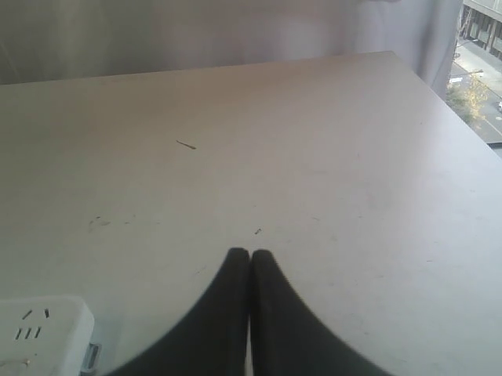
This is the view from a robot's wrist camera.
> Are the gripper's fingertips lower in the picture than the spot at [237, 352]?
No.
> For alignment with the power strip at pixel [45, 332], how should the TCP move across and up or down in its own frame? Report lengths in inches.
Shift 5.1 inches left and 4.4 inches down.
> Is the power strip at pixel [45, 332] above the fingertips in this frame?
No.
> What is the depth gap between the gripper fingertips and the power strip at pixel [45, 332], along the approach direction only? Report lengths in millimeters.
99 millimeters forward.
